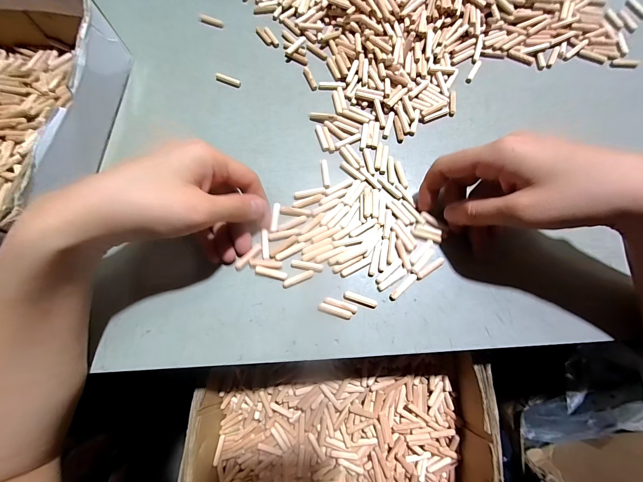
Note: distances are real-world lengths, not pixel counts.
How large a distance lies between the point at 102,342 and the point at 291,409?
203 millimetres

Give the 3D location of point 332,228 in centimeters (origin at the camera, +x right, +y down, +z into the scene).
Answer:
(1.0, -1.1, 26.4)

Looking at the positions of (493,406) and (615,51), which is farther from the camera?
(615,51)

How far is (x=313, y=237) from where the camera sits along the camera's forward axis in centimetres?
26.2

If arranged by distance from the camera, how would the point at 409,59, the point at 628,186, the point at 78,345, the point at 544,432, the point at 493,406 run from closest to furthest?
the point at 628,186, the point at 78,345, the point at 493,406, the point at 409,59, the point at 544,432

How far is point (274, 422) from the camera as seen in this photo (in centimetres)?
32.3

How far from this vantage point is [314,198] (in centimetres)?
27.2

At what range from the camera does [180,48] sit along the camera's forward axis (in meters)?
0.32

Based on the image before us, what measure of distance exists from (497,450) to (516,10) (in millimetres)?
458

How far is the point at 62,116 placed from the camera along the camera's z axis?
8.97 inches

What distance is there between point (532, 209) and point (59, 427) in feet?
1.25

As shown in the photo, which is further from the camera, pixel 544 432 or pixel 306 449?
pixel 544 432

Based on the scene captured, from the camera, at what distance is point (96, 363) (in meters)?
0.24

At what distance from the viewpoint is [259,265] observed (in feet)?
0.83

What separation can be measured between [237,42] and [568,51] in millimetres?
380

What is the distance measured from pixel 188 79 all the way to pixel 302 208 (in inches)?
7.88

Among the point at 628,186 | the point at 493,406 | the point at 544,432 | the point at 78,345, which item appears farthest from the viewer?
the point at 544,432

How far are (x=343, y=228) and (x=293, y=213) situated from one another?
50 mm

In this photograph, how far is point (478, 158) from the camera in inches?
8.13

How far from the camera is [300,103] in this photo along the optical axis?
305 mm

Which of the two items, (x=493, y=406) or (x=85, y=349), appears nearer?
(x=85, y=349)

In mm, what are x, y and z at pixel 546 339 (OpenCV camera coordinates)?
(191, 83, 240)

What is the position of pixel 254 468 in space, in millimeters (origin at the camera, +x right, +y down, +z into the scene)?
(-76, 257, 320)
